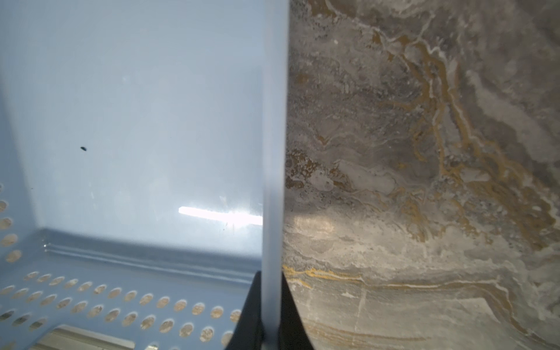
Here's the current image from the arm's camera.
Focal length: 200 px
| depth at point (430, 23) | 11.1 cm |
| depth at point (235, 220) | 14.8 cm |
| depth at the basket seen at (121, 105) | 13.9 cm |
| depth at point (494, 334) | 14.0 cm |
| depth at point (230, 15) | 11.9 cm |
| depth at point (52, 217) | 17.5 cm |
